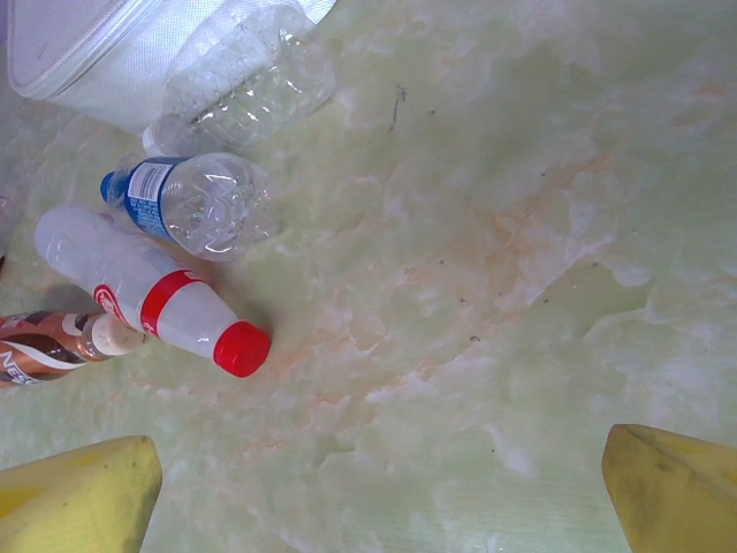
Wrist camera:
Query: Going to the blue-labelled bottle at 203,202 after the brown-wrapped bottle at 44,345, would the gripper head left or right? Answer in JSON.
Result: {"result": "right"}
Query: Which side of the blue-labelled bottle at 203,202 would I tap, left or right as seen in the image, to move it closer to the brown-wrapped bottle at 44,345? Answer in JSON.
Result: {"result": "right"}
